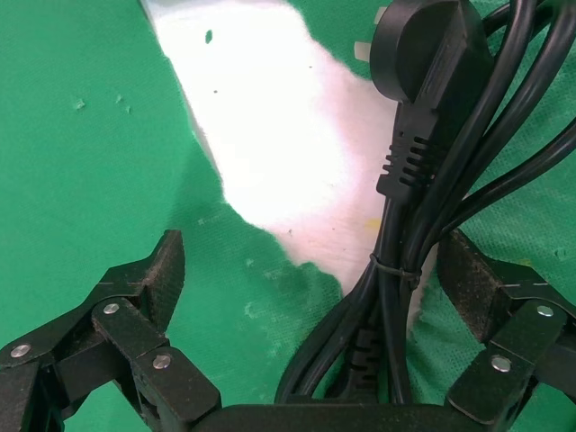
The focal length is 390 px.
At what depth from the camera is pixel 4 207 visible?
19.6cm

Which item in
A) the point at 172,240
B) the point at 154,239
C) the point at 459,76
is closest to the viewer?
the point at 459,76

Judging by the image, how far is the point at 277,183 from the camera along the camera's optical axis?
0.524ft

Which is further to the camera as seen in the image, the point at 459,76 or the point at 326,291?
the point at 326,291

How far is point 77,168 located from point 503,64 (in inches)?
6.88

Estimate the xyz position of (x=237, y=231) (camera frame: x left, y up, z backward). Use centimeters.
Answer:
(2.2, -0.7, -16.7)

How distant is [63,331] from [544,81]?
5.75 inches

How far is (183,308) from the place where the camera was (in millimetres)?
180

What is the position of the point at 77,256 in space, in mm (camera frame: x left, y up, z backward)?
(102, -20, -189)

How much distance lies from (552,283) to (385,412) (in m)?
0.11

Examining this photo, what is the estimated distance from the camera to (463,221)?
13.5 centimetres

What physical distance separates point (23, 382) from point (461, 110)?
0.13 m

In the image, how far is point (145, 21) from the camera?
0.16 meters

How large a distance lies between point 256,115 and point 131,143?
2.31 inches

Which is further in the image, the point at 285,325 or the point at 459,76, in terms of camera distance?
the point at 285,325

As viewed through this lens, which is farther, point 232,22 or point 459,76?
point 232,22

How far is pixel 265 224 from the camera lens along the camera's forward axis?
16.4cm

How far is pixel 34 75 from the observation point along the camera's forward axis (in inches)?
7.02

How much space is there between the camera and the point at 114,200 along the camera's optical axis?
179 mm

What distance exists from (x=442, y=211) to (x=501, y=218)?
3.3 centimetres

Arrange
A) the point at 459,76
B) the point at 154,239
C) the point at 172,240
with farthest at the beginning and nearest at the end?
the point at 154,239 > the point at 172,240 > the point at 459,76

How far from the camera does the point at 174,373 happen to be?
0.08 m

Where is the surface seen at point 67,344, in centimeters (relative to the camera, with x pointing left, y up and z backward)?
(5.7, -3.3, -9.9)
